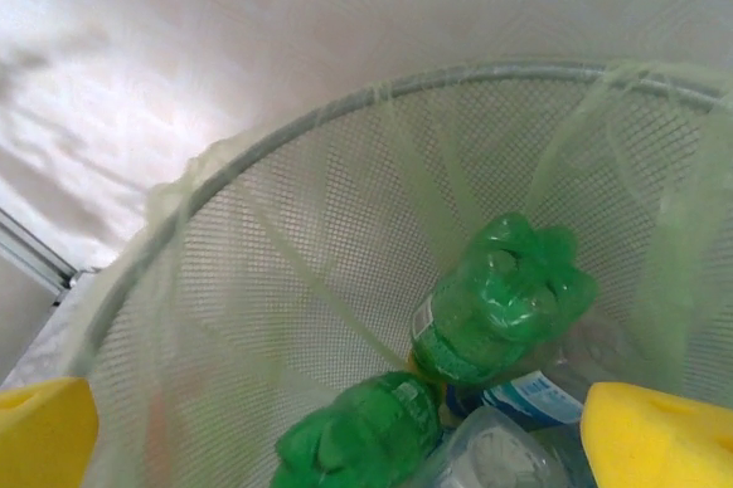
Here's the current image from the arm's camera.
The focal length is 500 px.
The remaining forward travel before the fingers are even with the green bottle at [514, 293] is 122 millimeters.
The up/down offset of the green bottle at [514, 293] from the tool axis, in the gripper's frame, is 55 millimeters down.
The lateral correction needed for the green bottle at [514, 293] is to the right.
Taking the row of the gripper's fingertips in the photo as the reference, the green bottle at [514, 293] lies above it.
